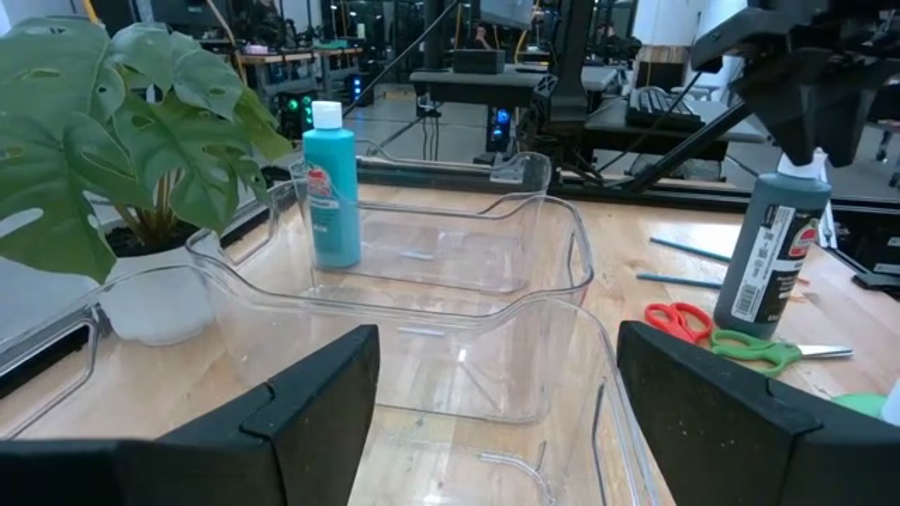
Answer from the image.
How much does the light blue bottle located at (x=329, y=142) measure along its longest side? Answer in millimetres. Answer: 165 mm.
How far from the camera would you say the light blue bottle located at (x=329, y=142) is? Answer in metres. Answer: 0.421 m.
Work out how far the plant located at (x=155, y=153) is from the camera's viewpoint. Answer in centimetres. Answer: 25.4 cm.
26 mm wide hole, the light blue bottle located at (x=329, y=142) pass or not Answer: No.
